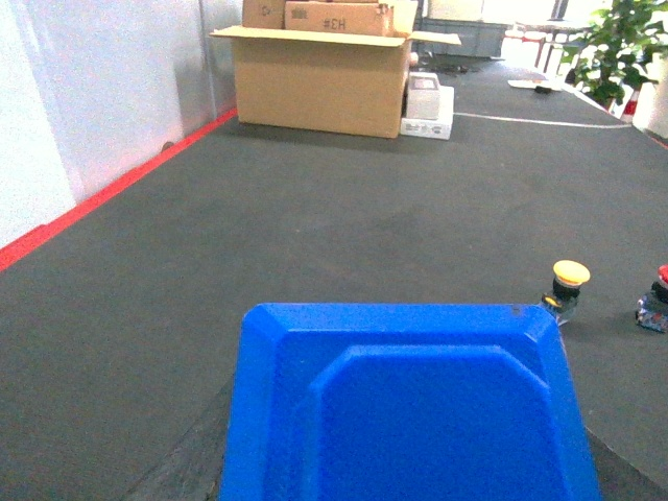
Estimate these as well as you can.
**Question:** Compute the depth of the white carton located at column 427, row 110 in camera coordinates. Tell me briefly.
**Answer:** It's 115.1 centimetres away.

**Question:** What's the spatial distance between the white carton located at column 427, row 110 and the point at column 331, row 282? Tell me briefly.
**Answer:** Close to 75.5 centimetres.

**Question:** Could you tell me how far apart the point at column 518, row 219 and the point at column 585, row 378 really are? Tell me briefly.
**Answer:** Around 39.3 centimetres.

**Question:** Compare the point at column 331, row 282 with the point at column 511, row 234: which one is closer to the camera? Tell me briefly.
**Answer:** The point at column 331, row 282 is closer to the camera.

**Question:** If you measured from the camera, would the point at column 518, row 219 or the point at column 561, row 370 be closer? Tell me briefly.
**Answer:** The point at column 561, row 370 is closer.

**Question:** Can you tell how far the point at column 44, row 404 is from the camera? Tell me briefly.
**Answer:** Around 40.4 centimetres.

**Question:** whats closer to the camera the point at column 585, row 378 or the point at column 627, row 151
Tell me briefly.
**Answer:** The closer one is the point at column 585, row 378.

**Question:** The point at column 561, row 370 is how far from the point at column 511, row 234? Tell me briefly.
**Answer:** I get 71.7 centimetres.

